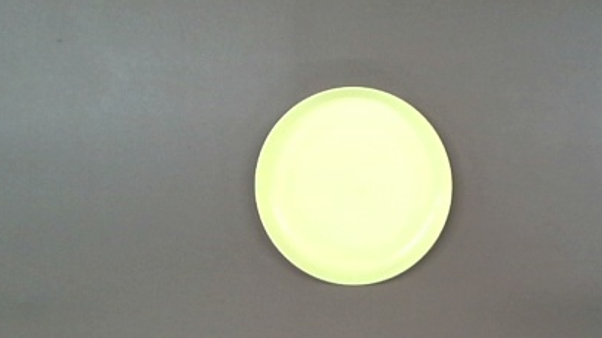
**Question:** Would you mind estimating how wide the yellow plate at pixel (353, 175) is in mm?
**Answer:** 184

